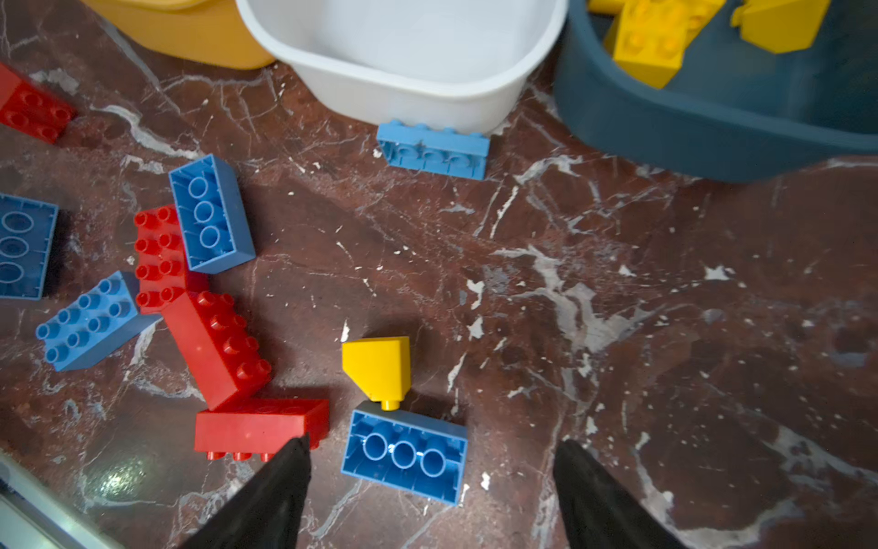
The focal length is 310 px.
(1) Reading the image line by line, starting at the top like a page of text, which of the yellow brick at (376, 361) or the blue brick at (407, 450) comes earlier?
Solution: The yellow brick.
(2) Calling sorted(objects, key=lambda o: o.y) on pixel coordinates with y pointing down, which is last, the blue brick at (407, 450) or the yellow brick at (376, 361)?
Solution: The blue brick.
